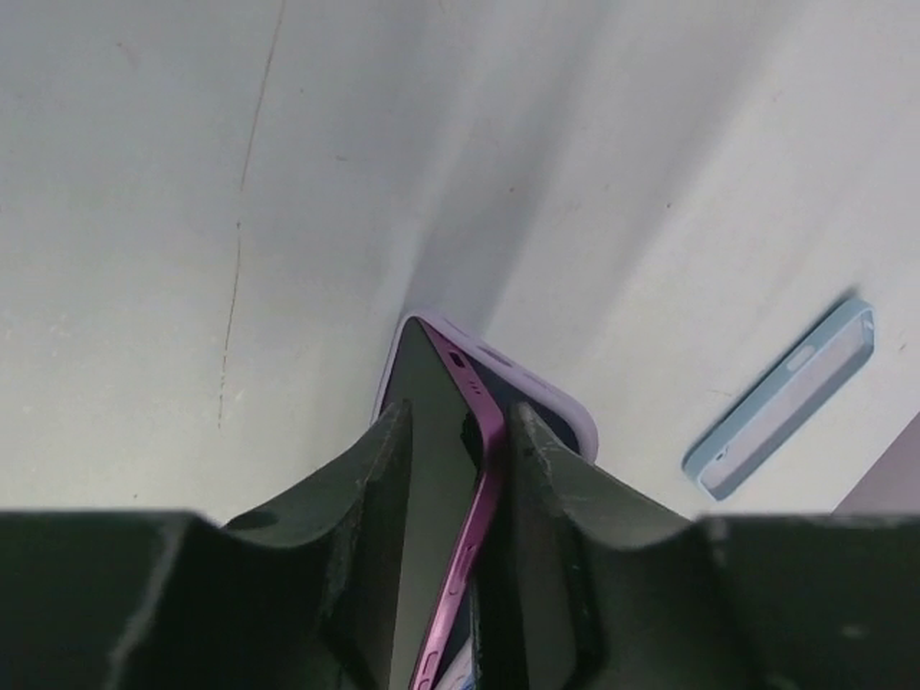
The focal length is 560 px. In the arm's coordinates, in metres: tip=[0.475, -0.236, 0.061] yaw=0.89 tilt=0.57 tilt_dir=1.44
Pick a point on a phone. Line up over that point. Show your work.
Phone: at (485, 457)
Going straight down, the gripper lands at: (436, 389)
Error right in the image ~ -0.004 m
Error up in the image ~ 0.007 m (as if seen from straight overhead; perspective puts the point's pixel below the landing spot)
Image right, in the arm's axes = (cos(yaw), sin(yaw)) = (cos(0.89), sin(0.89)) = (0.629, 0.777)
Image up, in the arm's axes = (-sin(yaw), cos(yaw)) = (-0.777, 0.629)
Move = error right * image right + error up * image up = -0.004 * (0.629, 0.777) + 0.007 * (-0.777, 0.629) = (-0.008, 0.001) m
Goal = tip + move = (0.475, -0.236) + (-0.008, 0.001) = (0.467, -0.235) m
Distance to move = sqrt((-0.008)**2 + 0.001**2) = 0.008 m
Lined up to begin with (within 0.02 m)? 0.008 < 0.02, so yes
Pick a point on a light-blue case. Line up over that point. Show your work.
Light-blue case: at (784, 417)
Going straight down, the gripper lands at: (436, 389)
Error right in the image ~ 0.271 m
Error up in the image ~ -0.150 m
Image right, in the arm's axes = (cos(yaw), sin(yaw)) = (cos(0.89), sin(0.89)) = (0.629, 0.777)
Image up, in the arm's axes = (-sin(yaw), cos(yaw)) = (-0.777, 0.629)
Move = error right * image right + error up * image up = 0.271 * (0.629, 0.777) + (-0.150) * (-0.777, 0.629) = (0.287, 0.116) m
Goal = tip + move = (0.475, -0.236) + (0.287, 0.116) = (0.762, -0.120) m
Distance to move = sqrt(0.287**2 + 0.116**2) = 0.310 m
Lined up to begin with (within 0.02 m)? 0.310 >= 0.02, so no
